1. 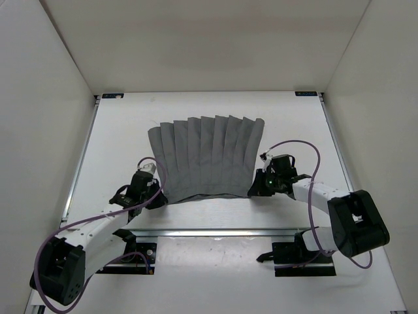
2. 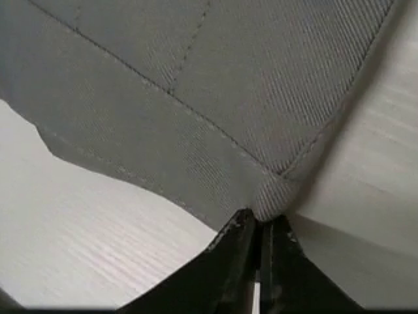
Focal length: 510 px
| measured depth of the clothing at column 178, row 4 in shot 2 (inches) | 5.9 |
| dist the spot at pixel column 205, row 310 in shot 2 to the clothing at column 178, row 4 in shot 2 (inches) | 3.9 |
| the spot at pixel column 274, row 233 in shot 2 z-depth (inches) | 4.8 |
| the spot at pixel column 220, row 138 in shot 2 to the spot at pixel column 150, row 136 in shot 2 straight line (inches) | 1.2 |
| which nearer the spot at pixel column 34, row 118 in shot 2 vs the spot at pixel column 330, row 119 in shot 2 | spot at pixel column 330, row 119 in shot 2 |
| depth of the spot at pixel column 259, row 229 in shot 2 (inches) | 5.8 |
